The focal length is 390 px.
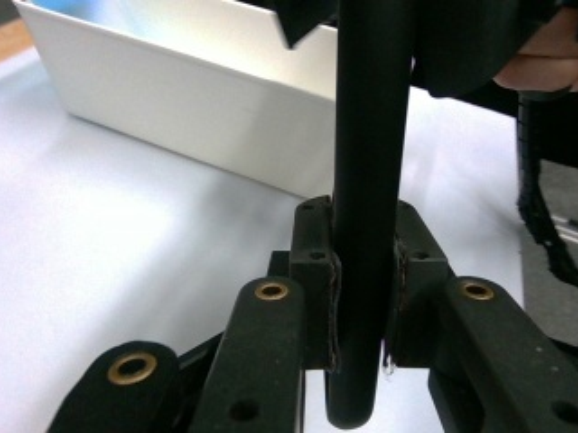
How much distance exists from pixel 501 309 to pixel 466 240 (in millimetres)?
247

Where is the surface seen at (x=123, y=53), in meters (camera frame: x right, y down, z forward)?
(-0.110, -0.109, 0.268)

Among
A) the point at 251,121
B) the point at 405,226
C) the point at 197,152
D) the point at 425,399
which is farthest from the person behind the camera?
the point at 197,152

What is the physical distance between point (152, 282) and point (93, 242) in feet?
0.172

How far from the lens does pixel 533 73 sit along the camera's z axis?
153 millimetres

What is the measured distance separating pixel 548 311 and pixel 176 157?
1129 millimetres

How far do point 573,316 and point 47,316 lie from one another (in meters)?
1.246

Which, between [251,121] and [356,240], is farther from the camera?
[251,121]

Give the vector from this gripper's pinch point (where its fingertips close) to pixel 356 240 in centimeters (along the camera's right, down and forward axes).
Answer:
(-0.3, -0.3, -3.3)

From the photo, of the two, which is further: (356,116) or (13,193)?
(13,193)

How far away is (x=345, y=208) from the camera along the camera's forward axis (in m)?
0.079

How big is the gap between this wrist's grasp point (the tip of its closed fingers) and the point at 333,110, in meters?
0.140

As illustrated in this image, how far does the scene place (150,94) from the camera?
0.941ft

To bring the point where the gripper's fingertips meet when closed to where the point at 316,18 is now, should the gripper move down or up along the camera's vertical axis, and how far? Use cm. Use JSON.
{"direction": "up", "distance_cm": 6.3}

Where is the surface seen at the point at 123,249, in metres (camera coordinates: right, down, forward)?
(-0.107, 0.022, 0.261)

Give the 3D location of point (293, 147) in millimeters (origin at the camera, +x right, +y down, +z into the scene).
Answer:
(3, -47, 268)

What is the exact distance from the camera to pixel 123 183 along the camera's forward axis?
0.301 meters

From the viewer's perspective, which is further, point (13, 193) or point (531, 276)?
point (531, 276)

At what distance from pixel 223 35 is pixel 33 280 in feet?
0.767

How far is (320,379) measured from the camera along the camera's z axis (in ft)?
0.701

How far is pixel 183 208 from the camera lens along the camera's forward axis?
0.289 m

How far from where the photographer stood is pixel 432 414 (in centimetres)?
20.5

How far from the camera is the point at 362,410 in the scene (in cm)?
9.8

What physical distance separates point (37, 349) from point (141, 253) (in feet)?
0.247

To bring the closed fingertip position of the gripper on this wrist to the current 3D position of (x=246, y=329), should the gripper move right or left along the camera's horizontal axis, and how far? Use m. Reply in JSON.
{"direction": "left", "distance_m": 0.024}

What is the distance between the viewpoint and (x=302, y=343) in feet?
0.200

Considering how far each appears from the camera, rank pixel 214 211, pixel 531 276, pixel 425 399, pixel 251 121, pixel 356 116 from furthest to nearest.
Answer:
1. pixel 531 276
2. pixel 214 211
3. pixel 251 121
4. pixel 425 399
5. pixel 356 116
